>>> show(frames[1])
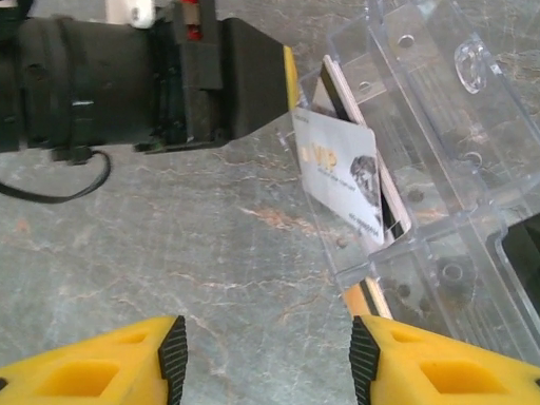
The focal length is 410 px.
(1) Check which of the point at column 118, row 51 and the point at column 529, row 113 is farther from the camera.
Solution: the point at column 529, row 113
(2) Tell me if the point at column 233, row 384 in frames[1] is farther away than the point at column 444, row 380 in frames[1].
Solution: yes
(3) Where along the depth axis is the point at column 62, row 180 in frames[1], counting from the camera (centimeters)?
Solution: roughly 35.1 cm
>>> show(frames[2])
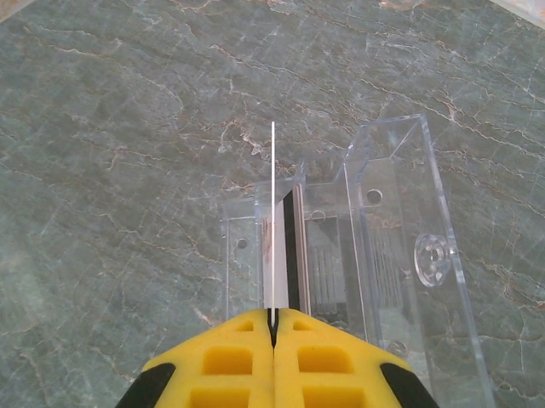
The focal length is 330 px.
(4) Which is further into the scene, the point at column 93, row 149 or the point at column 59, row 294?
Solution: the point at column 93, row 149
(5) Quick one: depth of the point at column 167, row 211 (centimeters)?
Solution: roughly 23.1 cm
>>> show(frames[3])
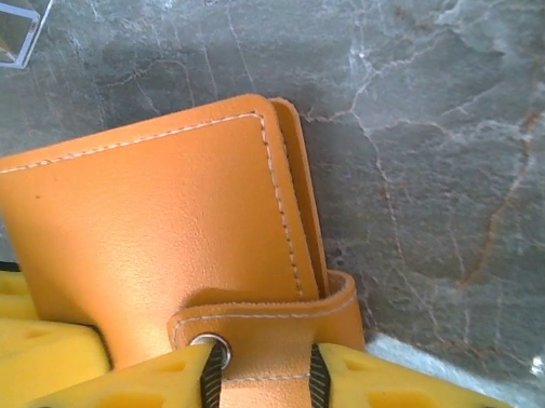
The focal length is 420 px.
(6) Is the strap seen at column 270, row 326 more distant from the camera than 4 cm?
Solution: yes
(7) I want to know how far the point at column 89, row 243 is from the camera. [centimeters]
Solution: roughly 9.9 cm
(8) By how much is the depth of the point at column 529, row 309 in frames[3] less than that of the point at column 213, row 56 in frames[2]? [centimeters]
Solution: 19.3 cm
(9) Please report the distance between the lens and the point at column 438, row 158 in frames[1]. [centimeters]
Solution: roughly 23.3 cm
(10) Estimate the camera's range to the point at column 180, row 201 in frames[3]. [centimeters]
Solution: roughly 9.0 cm
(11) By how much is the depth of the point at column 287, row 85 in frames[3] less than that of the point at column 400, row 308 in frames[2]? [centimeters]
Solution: 9.6 cm
